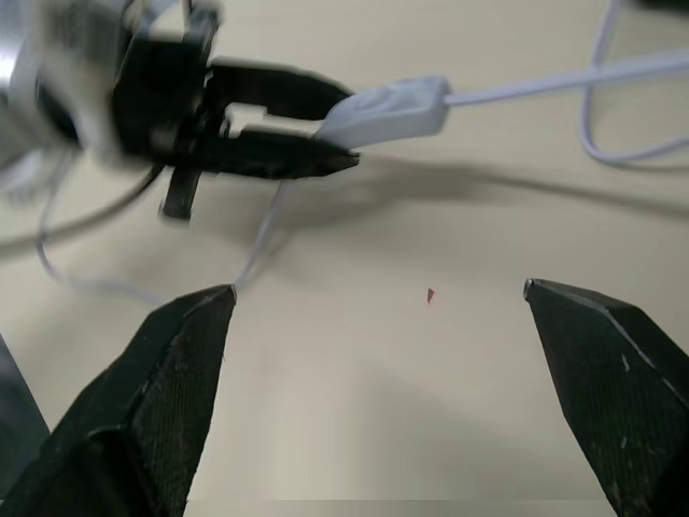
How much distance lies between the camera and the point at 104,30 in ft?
0.539

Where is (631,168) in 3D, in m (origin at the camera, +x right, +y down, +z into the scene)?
(0.129, -0.040, 0.186)

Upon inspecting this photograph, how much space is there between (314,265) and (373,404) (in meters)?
0.083

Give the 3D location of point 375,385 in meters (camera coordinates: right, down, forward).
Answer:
(0.014, 0.049, 0.163)

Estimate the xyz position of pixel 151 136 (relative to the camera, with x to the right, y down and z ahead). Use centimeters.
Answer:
(-7.9, -5.1, 17.7)

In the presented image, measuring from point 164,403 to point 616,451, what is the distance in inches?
2.85

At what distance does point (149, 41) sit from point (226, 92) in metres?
0.041

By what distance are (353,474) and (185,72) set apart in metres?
0.173

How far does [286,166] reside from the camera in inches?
7.45

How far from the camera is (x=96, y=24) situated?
161 millimetres

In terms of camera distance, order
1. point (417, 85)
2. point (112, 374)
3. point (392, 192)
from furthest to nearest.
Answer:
point (392, 192) > point (417, 85) > point (112, 374)

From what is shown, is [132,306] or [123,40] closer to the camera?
[123,40]

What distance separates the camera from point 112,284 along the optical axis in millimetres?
264

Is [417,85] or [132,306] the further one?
[132,306]

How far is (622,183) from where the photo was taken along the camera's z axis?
184mm

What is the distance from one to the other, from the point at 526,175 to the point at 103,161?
196mm

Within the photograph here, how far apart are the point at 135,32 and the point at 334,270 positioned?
13.6cm

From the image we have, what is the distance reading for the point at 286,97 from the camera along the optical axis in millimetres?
210

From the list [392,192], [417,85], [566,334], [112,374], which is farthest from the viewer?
[392,192]

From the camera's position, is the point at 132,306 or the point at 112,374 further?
the point at 132,306

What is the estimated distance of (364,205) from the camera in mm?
229

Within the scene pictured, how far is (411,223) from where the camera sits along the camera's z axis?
8.32 inches

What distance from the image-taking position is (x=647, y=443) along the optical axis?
0.203ft
